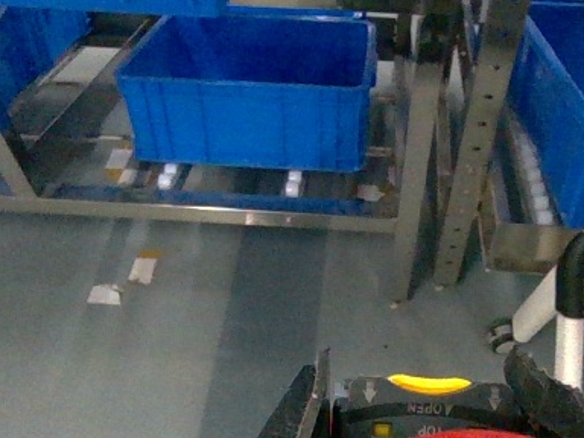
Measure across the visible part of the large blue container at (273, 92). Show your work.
True size ≈ 41.1 cm
Opposite edges: (120, 89), (368, 95)
Size in pixels = sqrt((368 - 120)^2 + (95 - 89)^2) = 248 px
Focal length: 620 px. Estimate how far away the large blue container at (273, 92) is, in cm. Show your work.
Distance = focal length * true size / size in pixels = 620 * 41.1 / 248 = 102.8 cm
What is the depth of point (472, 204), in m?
1.04
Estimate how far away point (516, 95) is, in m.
1.15
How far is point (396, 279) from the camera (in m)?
1.16
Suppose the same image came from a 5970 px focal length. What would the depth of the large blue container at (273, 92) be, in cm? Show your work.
Distance = focal length * true size / size in pixels = 5970 * 41.1 / 248 = 989.4 cm
